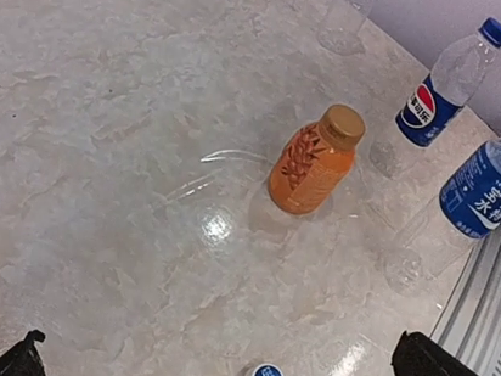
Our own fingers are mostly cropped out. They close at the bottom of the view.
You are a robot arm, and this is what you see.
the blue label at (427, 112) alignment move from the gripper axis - 0.241 m to the right, 0.067 m down
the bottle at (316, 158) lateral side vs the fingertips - right
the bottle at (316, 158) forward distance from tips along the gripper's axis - 0.274 m
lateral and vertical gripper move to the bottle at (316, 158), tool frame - 0.092 m to the right, 0.083 m down
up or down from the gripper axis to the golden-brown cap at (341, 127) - down
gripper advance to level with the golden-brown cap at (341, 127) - 0.270 m
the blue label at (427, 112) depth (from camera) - 0.443 m
